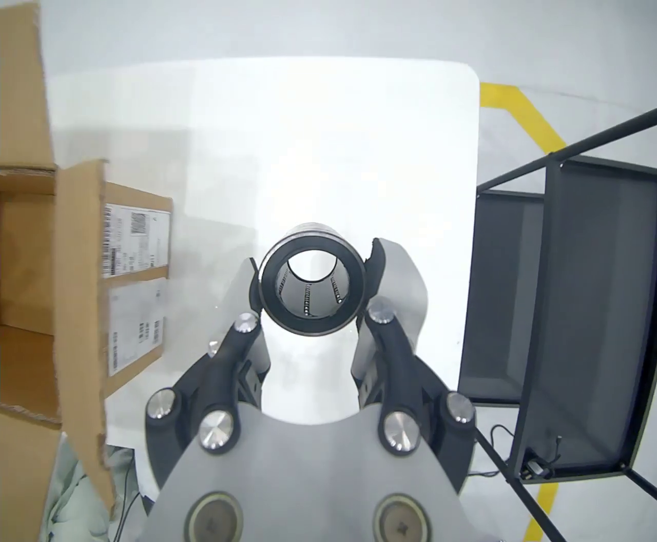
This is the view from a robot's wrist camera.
What's the distance from my viewpoint to point <143, 19>?
[a] 97.3 centimetres [b] 51.1 centimetres [c] 185.0 centimetres

[a] 97.3 centimetres

What's the distance from my viewpoint to point <475, 387>?
[a] 89.8 centimetres [b] 162.2 centimetres [c] 49.7 centimetres [d] 27.5 centimetres

[a] 89.8 centimetres

What's the distance from my viewpoint to point <445, 426>?
[a] 25.5 centimetres [b] 6.4 centimetres [c] 12.8 centimetres

[b] 6.4 centimetres

What's the distance from my viewpoint to point <324, 316>?
[a] 11.1 centimetres [b] 6.1 centimetres [c] 3.4 centimetres [d] 20.1 centimetres

[a] 11.1 centimetres

